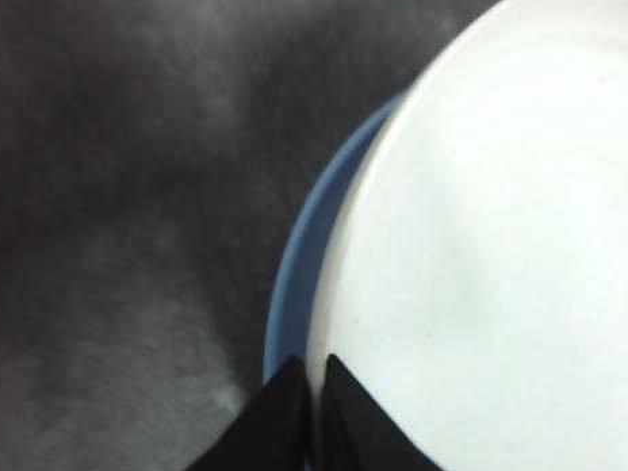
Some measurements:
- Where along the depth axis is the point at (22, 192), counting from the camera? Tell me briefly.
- From the lens, the point at (22, 192) is about 0.169 metres away.
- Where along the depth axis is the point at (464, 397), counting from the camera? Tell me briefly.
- From the lens, the point at (464, 397) is about 0.149 metres away.
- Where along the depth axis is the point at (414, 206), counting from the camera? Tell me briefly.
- From the lens, the point at (414, 206) is about 0.138 metres away.
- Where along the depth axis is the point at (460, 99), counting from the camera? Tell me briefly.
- From the lens, the point at (460, 99) is about 0.142 metres away.
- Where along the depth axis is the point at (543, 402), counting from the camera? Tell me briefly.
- From the lens, the point at (543, 402) is about 0.164 metres away.
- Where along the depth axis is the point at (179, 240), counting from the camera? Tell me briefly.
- From the lens, the point at (179, 240) is about 0.183 metres away.
